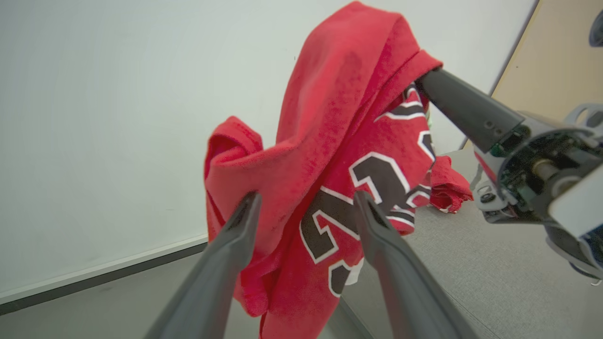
- more remote of the point at (x=472, y=60) and the point at (x=491, y=245): the point at (x=472, y=60)
- real distance the grey seat at (x=476, y=273) to the point at (x=547, y=47): 55 in
- farther of the grey seat at (x=476, y=273) and the point at (x=238, y=221): the grey seat at (x=476, y=273)
- depth at the point at (x=547, y=47): 42 in
- the point at (x=434, y=26) camera distance: 32 in
- the point at (x=444, y=144) camera distance: 53 in
